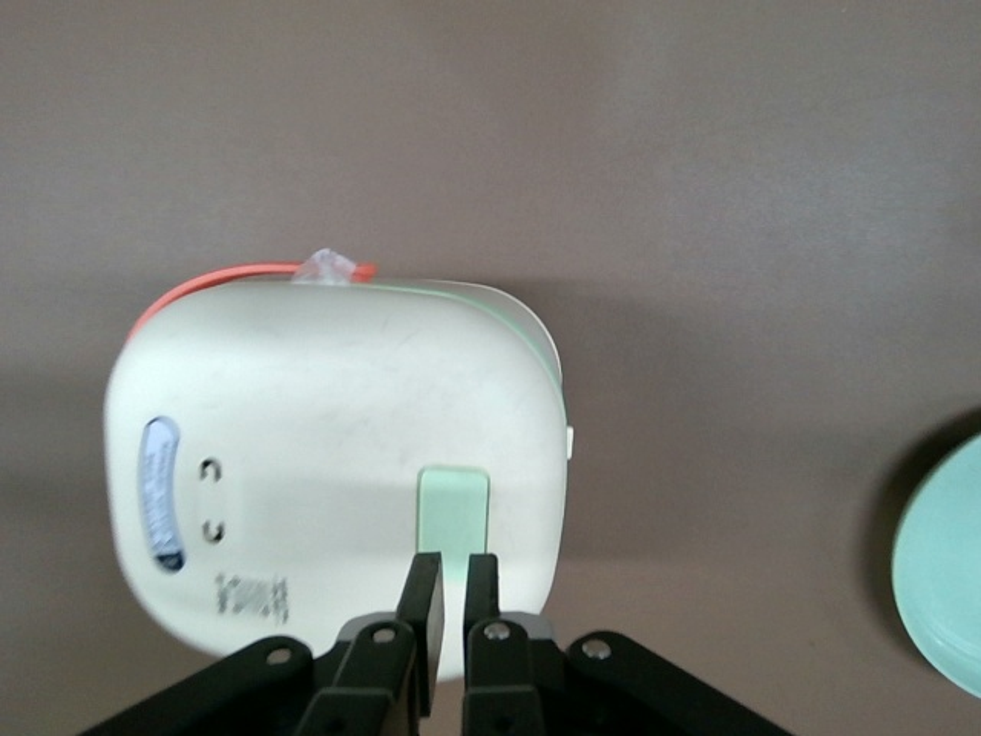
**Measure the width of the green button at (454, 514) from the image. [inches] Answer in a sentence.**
In reality, the green button at (454, 514) is 1.0 in wide.

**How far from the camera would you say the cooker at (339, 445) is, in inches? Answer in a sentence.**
The depth of the cooker at (339, 445) is 8.5 in.

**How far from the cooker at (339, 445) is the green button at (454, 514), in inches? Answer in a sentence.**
Taking depth into account, the green button at (454, 514) and the cooker at (339, 445) are 1.9 in apart.

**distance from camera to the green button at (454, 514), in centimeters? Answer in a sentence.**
The green button at (454, 514) appears at a camera distance of 21.7 cm.

